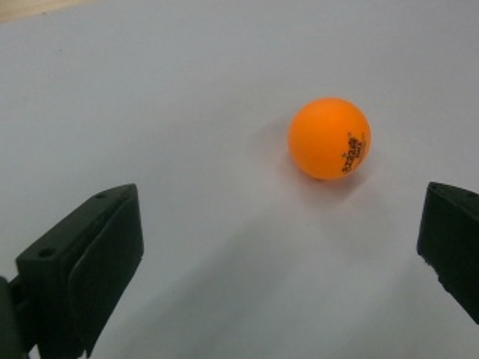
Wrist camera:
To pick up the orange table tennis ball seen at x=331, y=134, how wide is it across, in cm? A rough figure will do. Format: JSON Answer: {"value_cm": 4}
